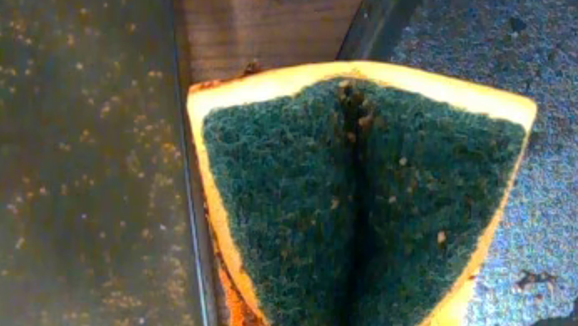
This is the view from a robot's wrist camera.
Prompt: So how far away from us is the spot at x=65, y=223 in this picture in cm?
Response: 18.4 centimetres, roughly.

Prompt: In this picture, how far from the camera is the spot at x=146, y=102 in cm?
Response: That's 17.8 centimetres.

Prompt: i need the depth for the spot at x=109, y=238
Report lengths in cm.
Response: 18.4 centimetres from the camera.

